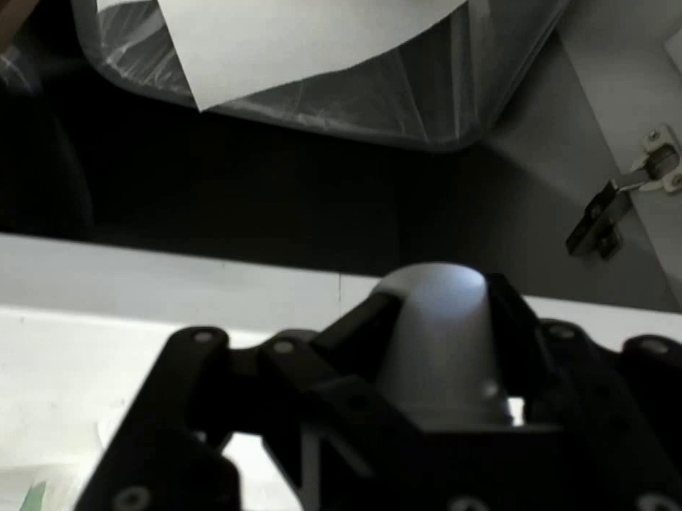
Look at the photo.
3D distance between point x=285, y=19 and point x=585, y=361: 0.471 m
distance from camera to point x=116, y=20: 0.468 m
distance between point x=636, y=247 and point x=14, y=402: 0.407 m
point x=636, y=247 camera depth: 0.381 m
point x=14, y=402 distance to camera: 0.285 m
